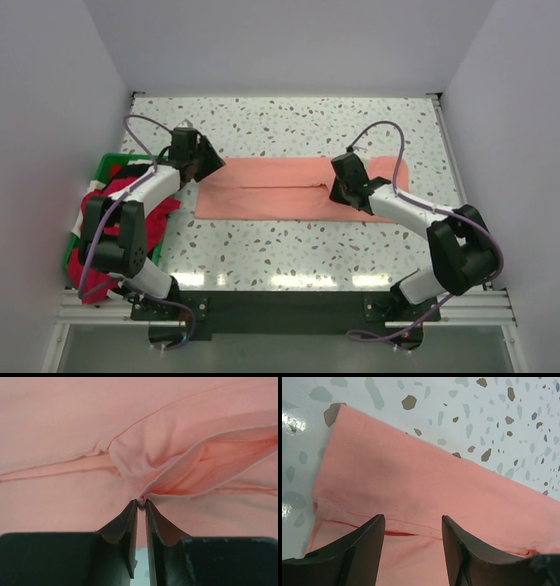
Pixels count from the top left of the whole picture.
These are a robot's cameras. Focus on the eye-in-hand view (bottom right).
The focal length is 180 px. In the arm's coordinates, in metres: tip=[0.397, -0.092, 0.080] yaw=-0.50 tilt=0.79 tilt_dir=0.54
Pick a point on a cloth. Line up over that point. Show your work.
Cloth: at (419, 478)
Where the gripper would land: (387, 500)
Error right in the picture ≈ 0.041 m
Error up in the picture ≈ 0.023 m
Picture right, in the arm's axes = (cos(yaw), sin(yaw)) = (cos(-0.50), sin(-0.50)) = (0.878, -0.479)
Picture up, in the arm's axes = (-sin(yaw), cos(yaw)) = (0.479, 0.878)
Move = error right · picture right + error up · picture up = 0.041 · (0.878, -0.479) + 0.023 · (0.479, 0.878) = (0.047, 0.001) m
Target = tip + move = (0.397, -0.092) + (0.047, 0.001) = (0.444, -0.091) m
Length of the move = √(0.047² + 0.001²) = 0.047 m
Lined up already (within 0.02 m)? 0.047 ≥ 0.02, so no
